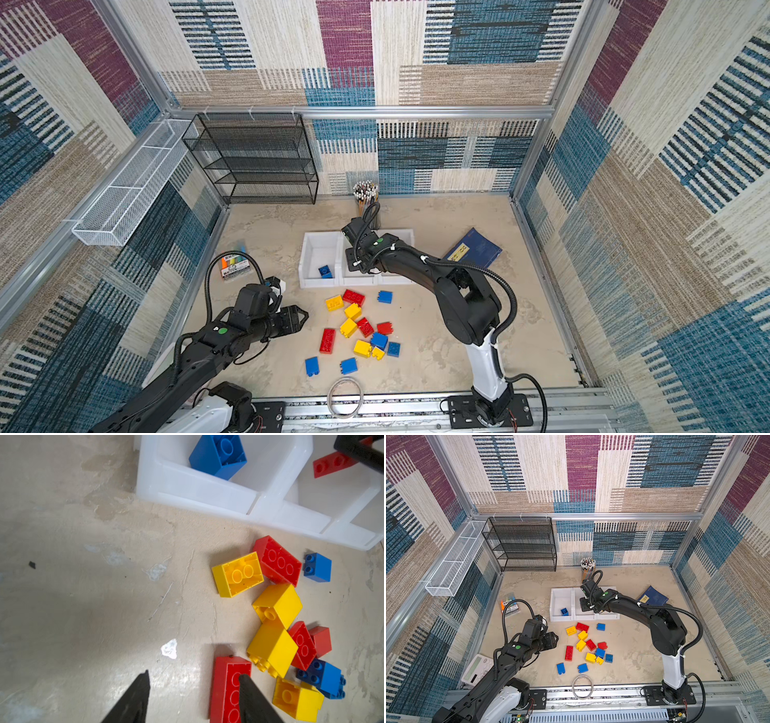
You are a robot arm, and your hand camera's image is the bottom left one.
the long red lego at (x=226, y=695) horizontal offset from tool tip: right 31 millimetres
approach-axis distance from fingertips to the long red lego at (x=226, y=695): 42 millimetres
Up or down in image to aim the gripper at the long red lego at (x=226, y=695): down
